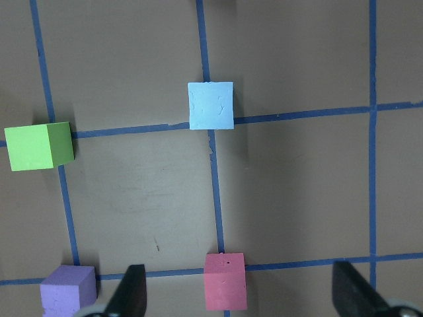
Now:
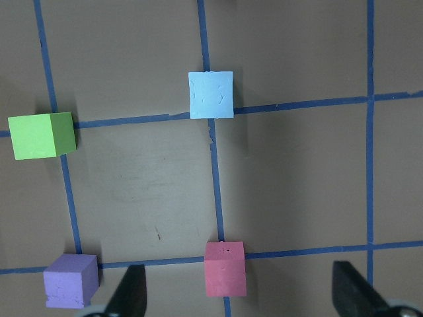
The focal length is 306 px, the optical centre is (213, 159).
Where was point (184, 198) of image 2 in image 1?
[183, 209]
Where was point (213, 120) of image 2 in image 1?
[213, 131]
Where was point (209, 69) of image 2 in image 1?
[209, 79]
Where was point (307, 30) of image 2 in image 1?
[308, 39]
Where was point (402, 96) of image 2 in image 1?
[405, 106]
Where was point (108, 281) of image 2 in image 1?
[106, 292]
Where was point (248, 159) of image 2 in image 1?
[249, 169]
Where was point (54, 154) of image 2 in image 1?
[51, 165]
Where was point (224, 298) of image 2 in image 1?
[224, 312]
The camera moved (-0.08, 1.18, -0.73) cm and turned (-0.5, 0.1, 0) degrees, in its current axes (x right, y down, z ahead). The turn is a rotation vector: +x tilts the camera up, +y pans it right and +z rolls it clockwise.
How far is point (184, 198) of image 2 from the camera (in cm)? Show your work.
In image 1: (183, 209)
Lens distortion: small
Without the rotation = (183, 209) rotated by (0.5, -0.1, 0) degrees = (183, 206)
Shift in y = 206 - 198 = 8 px, too small to triangulate
Estimated depth ≈ 49.0 cm
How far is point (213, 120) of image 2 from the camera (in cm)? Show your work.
In image 1: (213, 131)
Lens distortion: small
Without the rotation = (213, 131) rotated by (0.5, -0.1, 0) degrees = (212, 128)
Shift in y = 128 - 120 = 8 px, too small to triangulate
Estimated depth ≈ 46.7 cm
